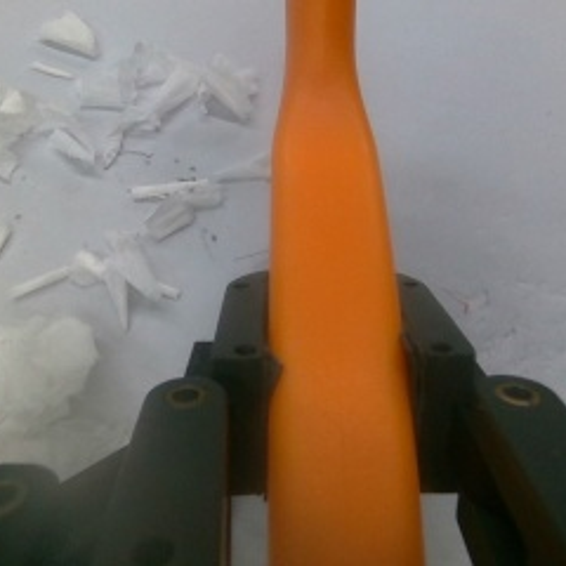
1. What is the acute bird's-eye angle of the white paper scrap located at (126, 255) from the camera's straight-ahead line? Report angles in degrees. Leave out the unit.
32
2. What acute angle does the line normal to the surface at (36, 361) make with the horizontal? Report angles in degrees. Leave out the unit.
74
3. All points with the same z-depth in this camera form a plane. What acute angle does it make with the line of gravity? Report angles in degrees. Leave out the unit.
62
